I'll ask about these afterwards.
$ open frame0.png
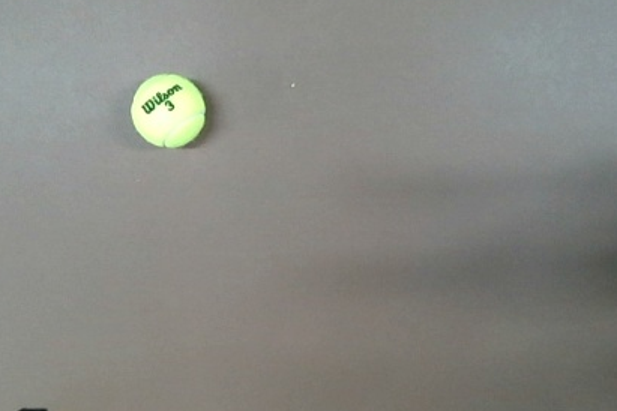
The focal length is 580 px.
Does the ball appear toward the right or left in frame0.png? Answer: Left.
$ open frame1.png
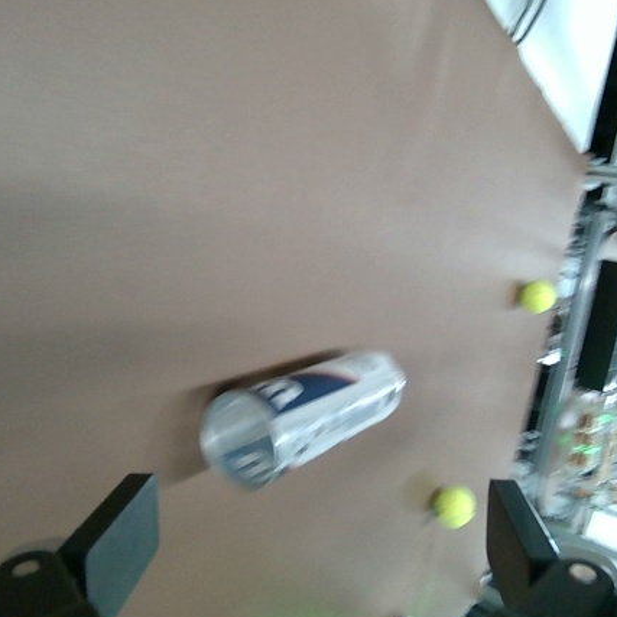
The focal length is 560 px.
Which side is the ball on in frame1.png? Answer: Right.
